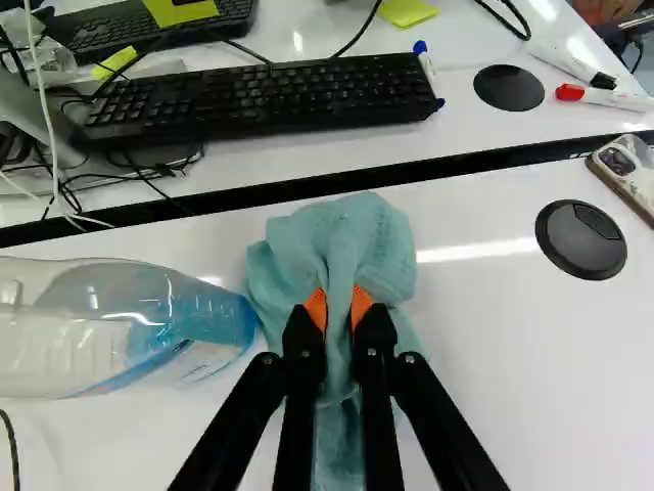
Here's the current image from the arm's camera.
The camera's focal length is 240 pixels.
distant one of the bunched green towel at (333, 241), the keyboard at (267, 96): The keyboard.
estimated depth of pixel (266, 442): 20.1 cm.
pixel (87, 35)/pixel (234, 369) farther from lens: Pixel (87, 35).
